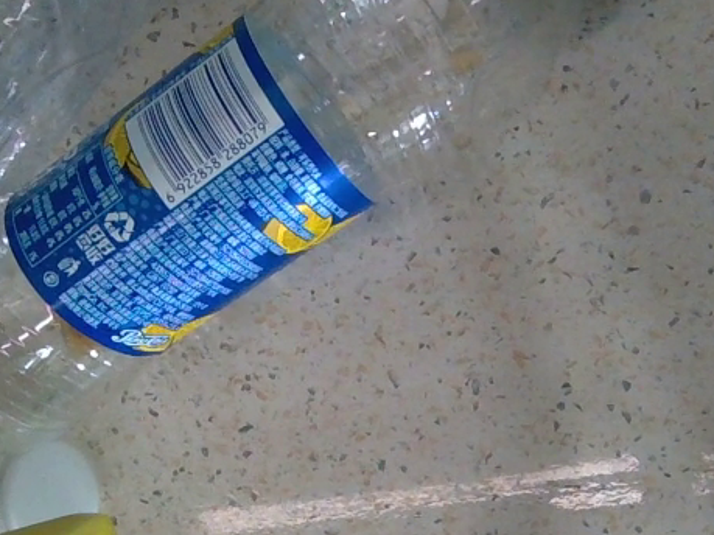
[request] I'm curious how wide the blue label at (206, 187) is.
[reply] 2.0 inches
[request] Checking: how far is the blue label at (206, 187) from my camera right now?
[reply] 5.3 inches
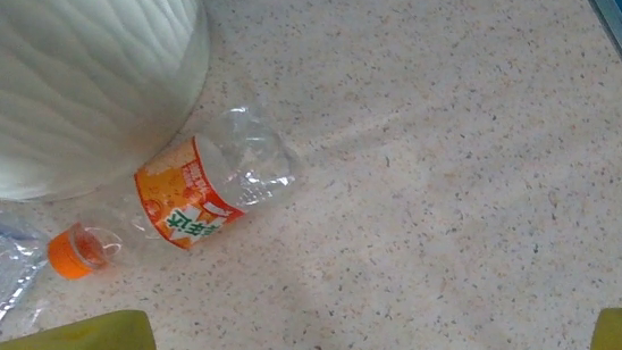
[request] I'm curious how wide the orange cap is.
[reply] 1.2 inches
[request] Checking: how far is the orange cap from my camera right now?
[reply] 10.3 inches
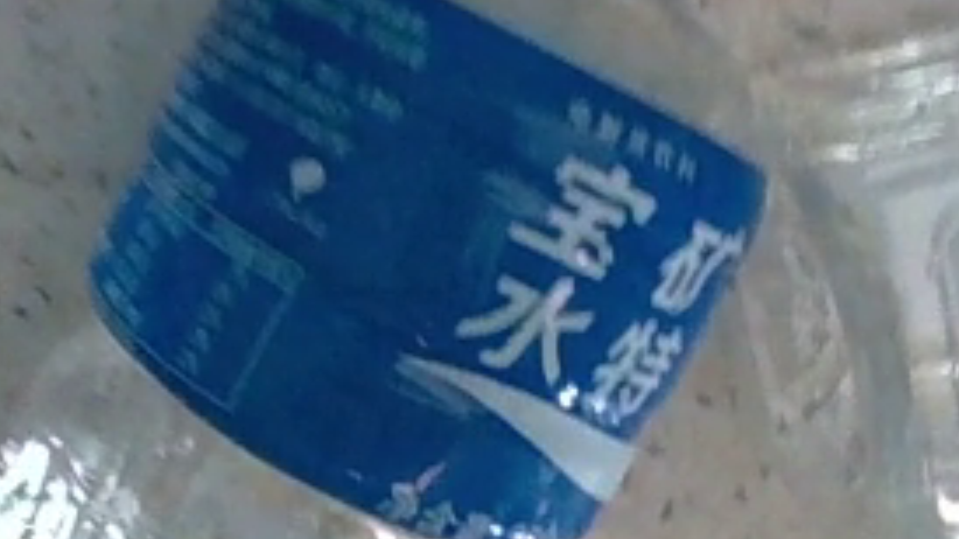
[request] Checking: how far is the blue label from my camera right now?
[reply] 4.9 inches
